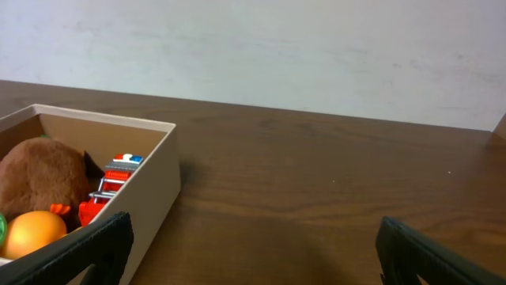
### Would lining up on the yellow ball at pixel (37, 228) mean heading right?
No

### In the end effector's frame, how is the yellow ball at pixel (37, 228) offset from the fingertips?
Left by 18.2 cm, down by 8.6 cm and forward by 9.3 cm

